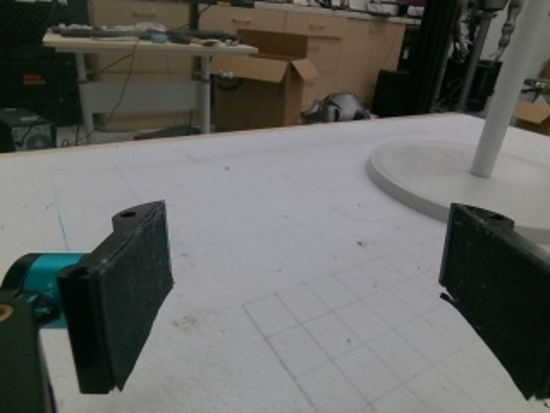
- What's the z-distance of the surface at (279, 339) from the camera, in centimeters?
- Roughly 17.3 cm from the viewpoint.
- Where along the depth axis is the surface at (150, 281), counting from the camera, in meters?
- It's 0.088 m away.
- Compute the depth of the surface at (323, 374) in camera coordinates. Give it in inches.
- Roughly 6.2 in from the viewpoint.
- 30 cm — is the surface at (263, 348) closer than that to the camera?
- Yes.
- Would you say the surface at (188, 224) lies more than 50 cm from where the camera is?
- No.
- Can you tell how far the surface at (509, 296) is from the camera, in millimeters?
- The camera is 78 mm from the surface at (509, 296).
